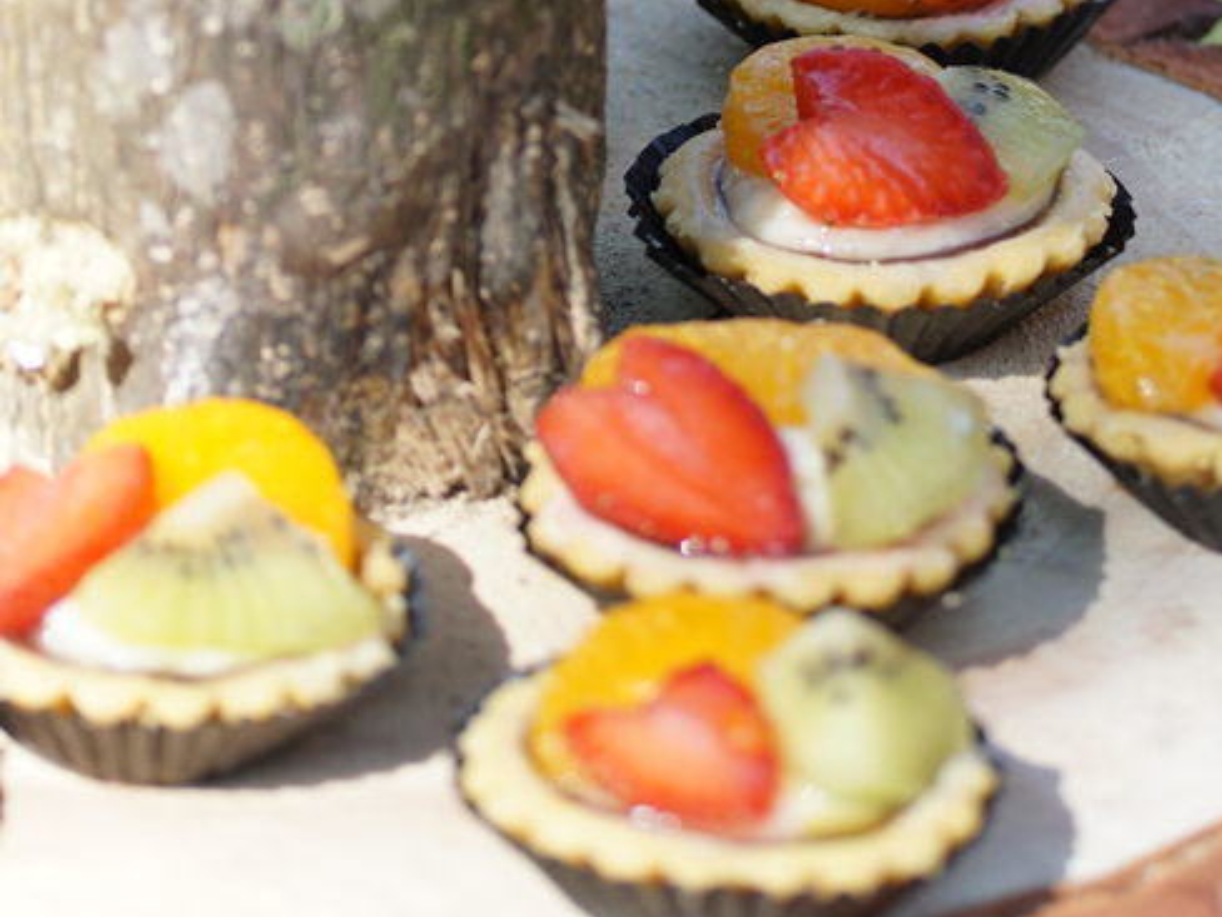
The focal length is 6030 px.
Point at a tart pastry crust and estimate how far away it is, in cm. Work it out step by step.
Position in the image: (714, 863)
Endpoints: (469, 805), (937, 870)
Apparent size = √((937 − 469)² + (870 − 805)²) = 472 px
True size ≈ 5.6 cm
Depth = focal length × true size ÷ apparent size = 6030 × 5.6 ÷ 472 = 71.5 cm
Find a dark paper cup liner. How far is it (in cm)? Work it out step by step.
Position in the image: (870, 319)
Endpoints: (639, 234), (1083, 279)
Apparent size = √((1083 − 639)² + (279 − 234)²) = 446 px
True size ≈ 6.2 cm
Depth = focal length × true size ÷ apparent size = 6030 × 6.2 ÷ 446 = 83.8 cm
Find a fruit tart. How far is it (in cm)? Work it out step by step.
Position in the image: (732, 772)
Endpoints: (456, 760), (990, 780)
Apparent size = √((990 − 456)² + (780 − 760)²) = 534 px
True size ≈ 6.4 cm
Depth = focal length × true size ÷ apparent size = 6030 × 6.4 ÷ 534 = 72.3 cm
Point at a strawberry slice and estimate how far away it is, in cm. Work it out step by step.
Position in the image: (674, 452)
Endpoints: (559, 394), (802, 522)
Apparent size = √((802 − 559)² + (522 − 394)²) = 275 px
True size ≈ 3.5 cm
Depth = focal length × true size ÷ apparent size = 6030 × 3.5 ÷ 275 = 76.7 cm
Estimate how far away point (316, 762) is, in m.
0.759
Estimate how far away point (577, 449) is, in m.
0.768
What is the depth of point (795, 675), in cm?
72.5
